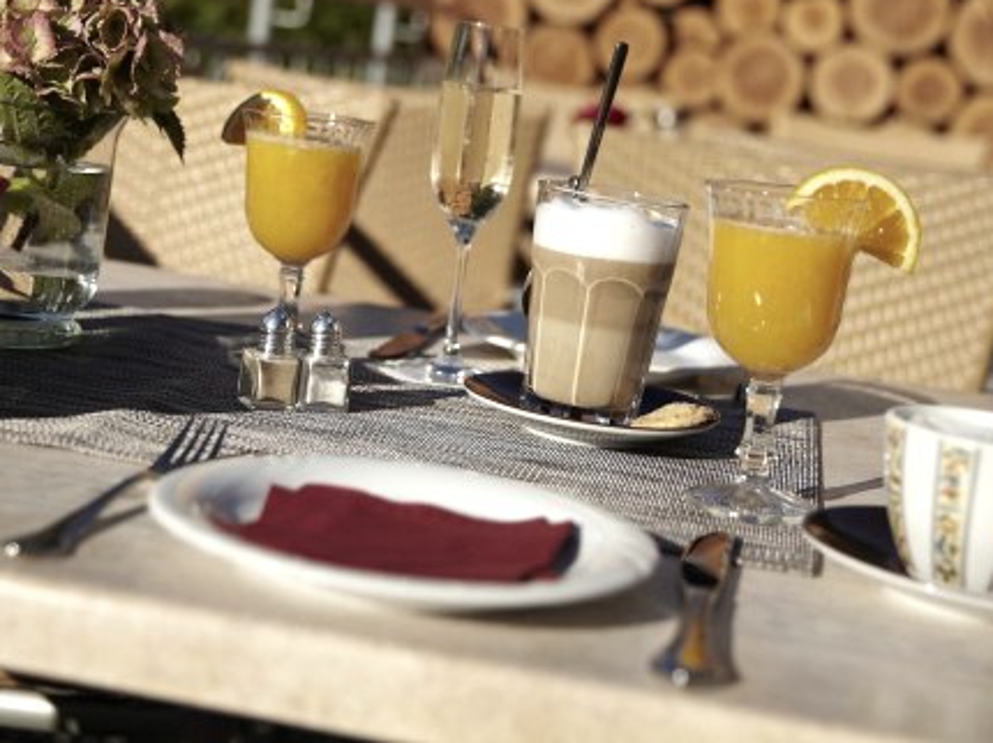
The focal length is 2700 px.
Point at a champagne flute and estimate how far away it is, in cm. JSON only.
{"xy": [469, 164], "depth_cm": 156.0}
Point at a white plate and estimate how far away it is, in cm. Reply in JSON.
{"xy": [398, 483], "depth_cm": 114.0}
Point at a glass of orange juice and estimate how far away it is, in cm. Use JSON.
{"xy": [772, 317], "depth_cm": 128.2}
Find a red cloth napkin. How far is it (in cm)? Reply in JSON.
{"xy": [405, 538], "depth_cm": 107.0}
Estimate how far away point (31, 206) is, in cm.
139.1
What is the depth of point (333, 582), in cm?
100.6
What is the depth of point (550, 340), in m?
1.363
